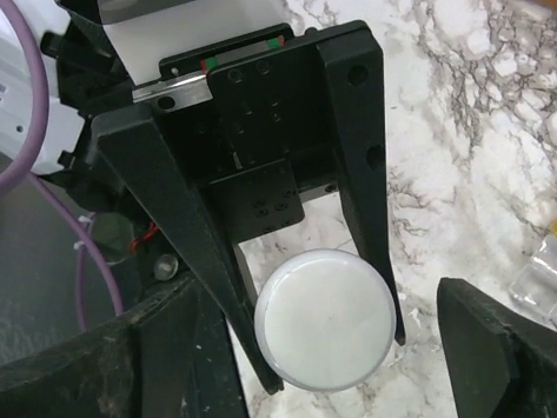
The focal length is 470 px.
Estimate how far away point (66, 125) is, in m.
0.385
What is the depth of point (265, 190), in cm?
20.7
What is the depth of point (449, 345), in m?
0.137
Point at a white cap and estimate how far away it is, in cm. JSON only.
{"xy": [324, 319], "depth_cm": 13.7}
